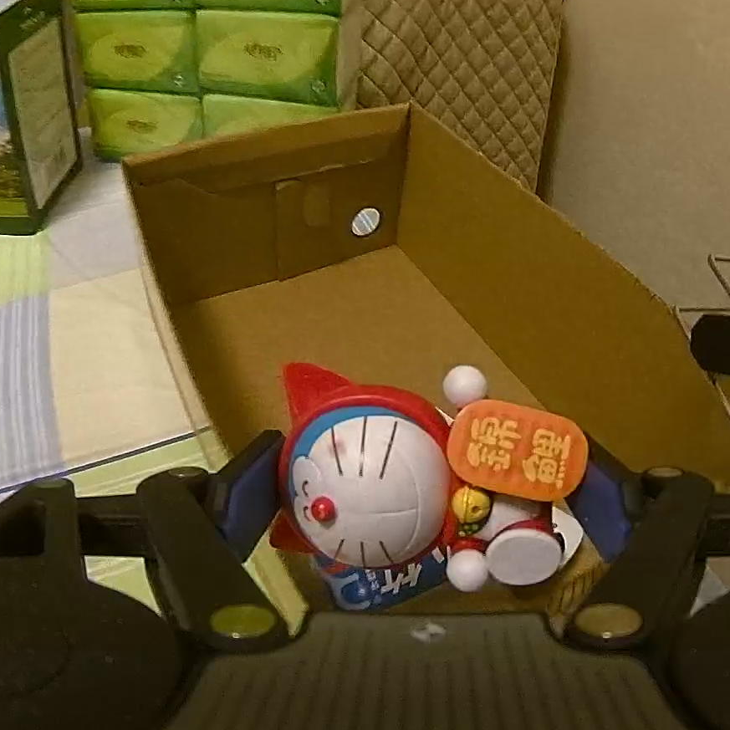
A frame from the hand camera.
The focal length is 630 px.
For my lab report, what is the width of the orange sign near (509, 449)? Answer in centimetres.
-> 1.9 centimetres
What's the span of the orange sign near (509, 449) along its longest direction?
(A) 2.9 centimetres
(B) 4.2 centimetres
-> (A)
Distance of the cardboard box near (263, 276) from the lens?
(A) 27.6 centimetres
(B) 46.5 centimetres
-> (B)
